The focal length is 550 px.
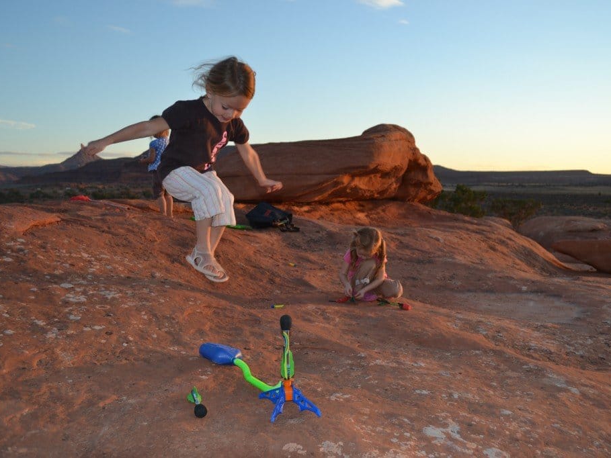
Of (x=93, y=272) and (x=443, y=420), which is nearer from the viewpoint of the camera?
(x=443, y=420)

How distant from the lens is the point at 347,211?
11.1m

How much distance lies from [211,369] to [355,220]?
7.83 meters

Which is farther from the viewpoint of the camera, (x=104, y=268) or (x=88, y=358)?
(x=104, y=268)

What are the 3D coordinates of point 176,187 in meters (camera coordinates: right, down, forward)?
(-1.07, -0.35, 4.57)

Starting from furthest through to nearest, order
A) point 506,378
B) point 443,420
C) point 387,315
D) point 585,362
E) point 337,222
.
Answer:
point 337,222 > point 387,315 > point 585,362 > point 506,378 > point 443,420

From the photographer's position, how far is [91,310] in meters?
3.51

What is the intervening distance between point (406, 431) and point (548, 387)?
1121mm

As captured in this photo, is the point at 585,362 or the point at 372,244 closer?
the point at 585,362

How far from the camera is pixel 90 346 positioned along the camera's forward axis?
3.05 m

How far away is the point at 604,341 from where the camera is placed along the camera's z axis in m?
4.31

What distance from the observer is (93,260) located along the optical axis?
4.38m

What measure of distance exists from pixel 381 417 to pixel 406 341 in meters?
1.43

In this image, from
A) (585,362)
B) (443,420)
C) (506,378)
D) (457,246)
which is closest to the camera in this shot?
(443,420)

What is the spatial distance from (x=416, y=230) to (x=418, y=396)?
6318 millimetres

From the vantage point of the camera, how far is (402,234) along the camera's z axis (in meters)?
8.37

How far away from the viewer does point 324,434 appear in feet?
7.53

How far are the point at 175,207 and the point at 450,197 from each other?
45.3 feet

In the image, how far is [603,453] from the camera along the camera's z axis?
7.86 feet

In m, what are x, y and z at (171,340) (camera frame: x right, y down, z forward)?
(-0.82, 0.68, 3.35)

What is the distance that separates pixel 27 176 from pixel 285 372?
240 ft

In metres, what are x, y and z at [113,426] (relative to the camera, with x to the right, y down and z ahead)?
(-0.81, 0.84, 2.34)

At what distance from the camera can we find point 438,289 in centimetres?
632
